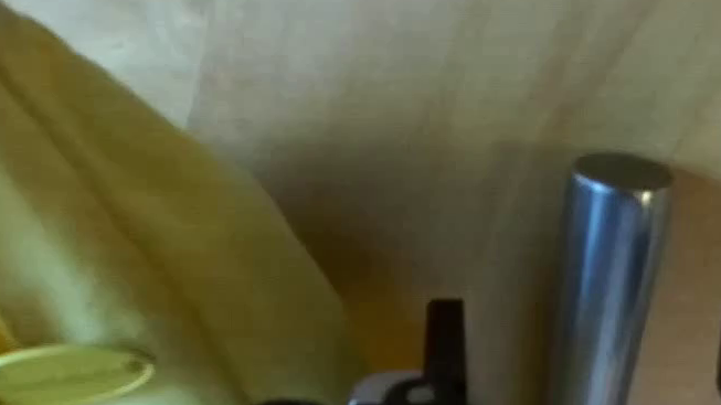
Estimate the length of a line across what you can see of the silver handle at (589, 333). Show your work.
Real span ≈ 2.0 cm
Endpoints: (553, 328), (640, 341)
Span in pixels = √((640 − 553)² + (341 − 328)²) = 88 px
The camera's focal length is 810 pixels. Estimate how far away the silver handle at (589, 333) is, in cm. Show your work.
Depth = focal length × real span / span in pixels = 810 × 2.0 / 88 = 18.4 cm
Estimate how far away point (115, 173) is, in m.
0.12
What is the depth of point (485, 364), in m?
0.20
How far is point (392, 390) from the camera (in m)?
0.12
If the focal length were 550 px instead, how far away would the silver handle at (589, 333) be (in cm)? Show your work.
Depth = focal length × real span / span in pixels = 550 × 2.0 / 88 = 12.5 cm
